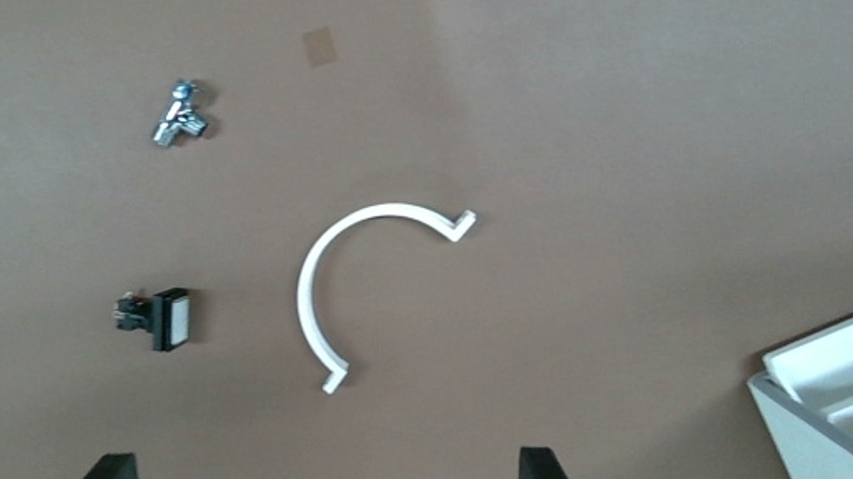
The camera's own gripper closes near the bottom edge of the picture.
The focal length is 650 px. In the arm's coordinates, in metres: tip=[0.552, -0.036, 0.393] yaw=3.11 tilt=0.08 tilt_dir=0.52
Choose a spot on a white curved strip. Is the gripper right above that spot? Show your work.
White curved strip: at (454, 230)
Spot straight below the gripper: (392, 232)
Error right in the image ≈ 0.052 m
Error up in the image ≈ 0.004 m
Image right, in the arm's axes = (cos(yaw), sin(yaw)) = (cos(3.11), sin(3.11)) = (-1.000, 0.032)
Image up, in the arm's axes = (-sin(yaw), cos(yaw)) = (-0.032, -1.000)
Move = error right × image right + error up × image up = 0.052 × (-1.000, 0.032) + 0.004 × (-0.032, -1.000) = (-0.052, -0.002) m
New position = tip + move = (0.552, -0.036) + (-0.052, -0.002) = (0.500, -0.038) m
Distance to move = √((-0.052)² + (-0.002)²) = 0.052 m
Lined up (within 0.02 m)? 0.052 ≥ 0.02, so no
